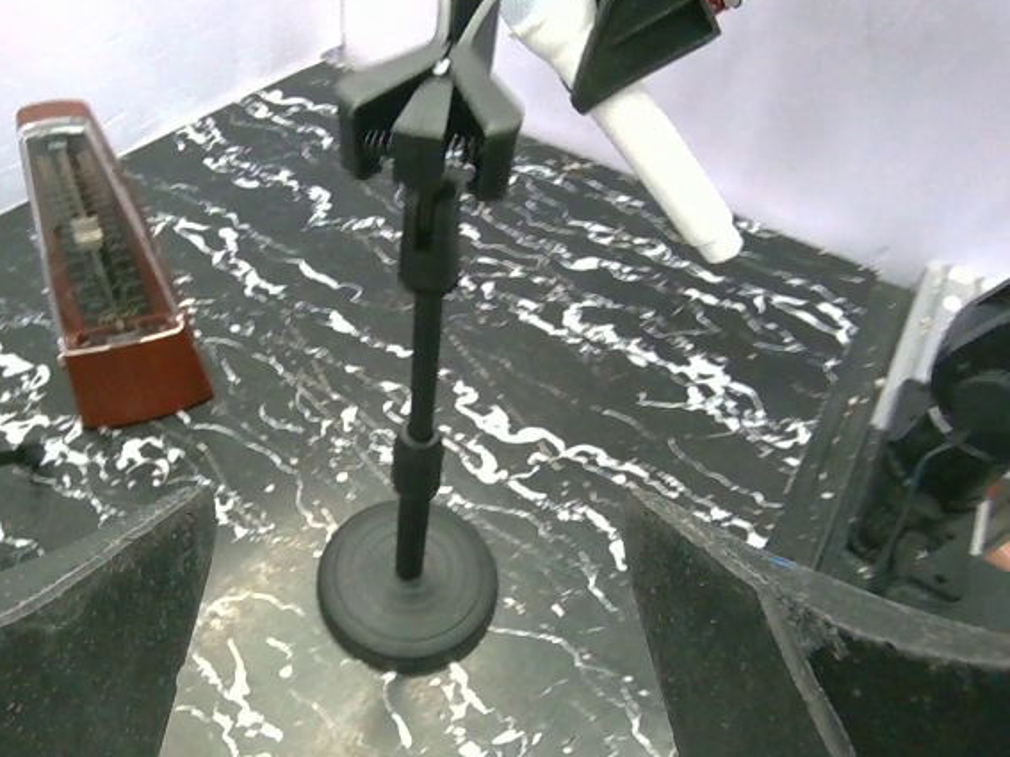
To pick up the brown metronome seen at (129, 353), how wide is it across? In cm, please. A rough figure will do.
7 centimeters
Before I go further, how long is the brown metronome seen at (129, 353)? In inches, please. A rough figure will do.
8 inches
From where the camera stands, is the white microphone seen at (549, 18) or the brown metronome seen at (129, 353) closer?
The white microphone
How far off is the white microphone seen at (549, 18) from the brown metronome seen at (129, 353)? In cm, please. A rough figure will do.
33 centimeters
